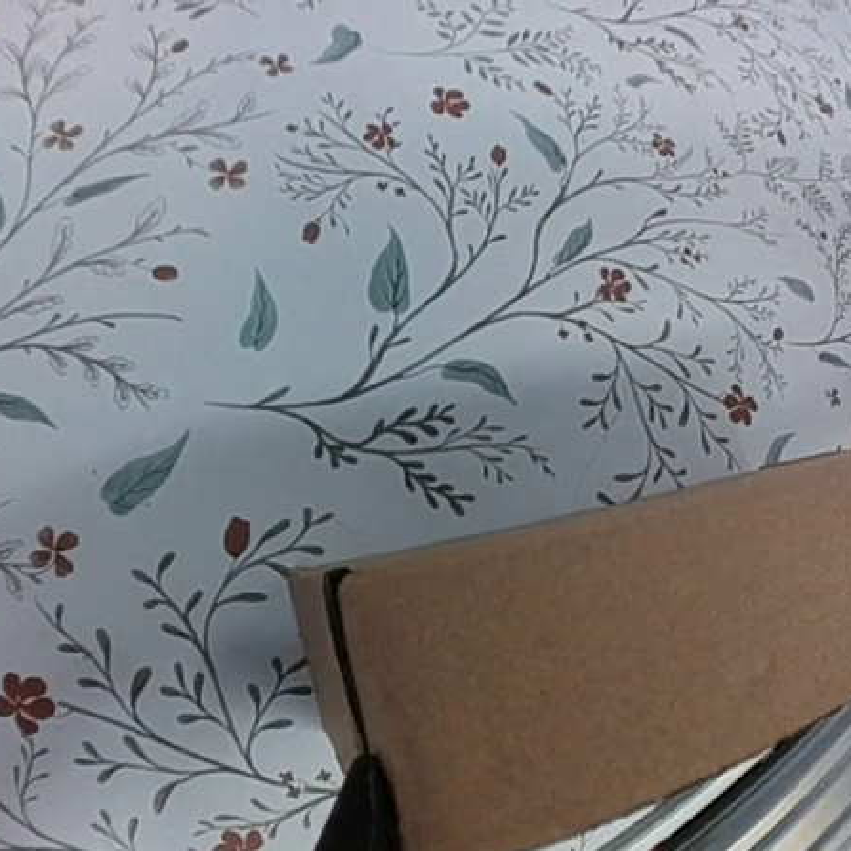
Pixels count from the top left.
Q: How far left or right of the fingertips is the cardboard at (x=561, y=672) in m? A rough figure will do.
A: 0.02 right
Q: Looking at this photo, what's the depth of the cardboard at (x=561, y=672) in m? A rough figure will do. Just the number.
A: 0.08
